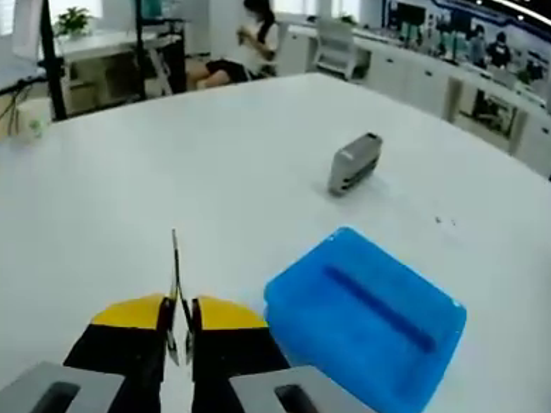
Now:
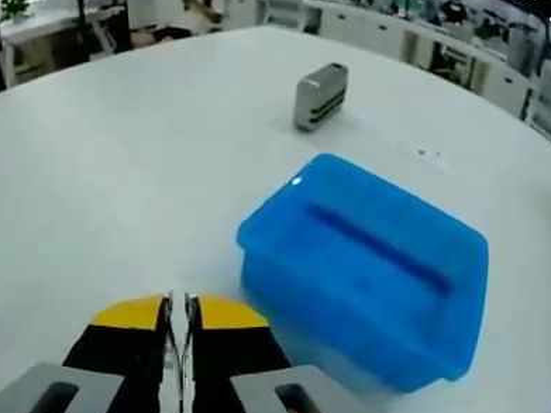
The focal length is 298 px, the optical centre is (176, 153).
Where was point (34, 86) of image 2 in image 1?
[94, 119]
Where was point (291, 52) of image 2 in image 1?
[333, 108]
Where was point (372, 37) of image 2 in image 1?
[418, 83]
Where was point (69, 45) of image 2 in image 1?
[125, 68]
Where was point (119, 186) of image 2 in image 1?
[172, 234]
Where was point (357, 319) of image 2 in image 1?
[341, 365]
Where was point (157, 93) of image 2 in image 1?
[210, 144]
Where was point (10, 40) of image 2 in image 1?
[68, 58]
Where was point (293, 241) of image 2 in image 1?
[309, 297]
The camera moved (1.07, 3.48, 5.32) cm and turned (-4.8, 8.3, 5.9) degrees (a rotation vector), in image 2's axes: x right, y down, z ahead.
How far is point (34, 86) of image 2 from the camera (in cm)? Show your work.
In image 1: (94, 119)
Lens distortion: too large to triangulate
Estimated depth ≈ 56.4 cm
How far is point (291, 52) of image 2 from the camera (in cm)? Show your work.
In image 1: (333, 108)
Lens distortion: too large to triangulate
Estimated depth ≈ 67.9 cm
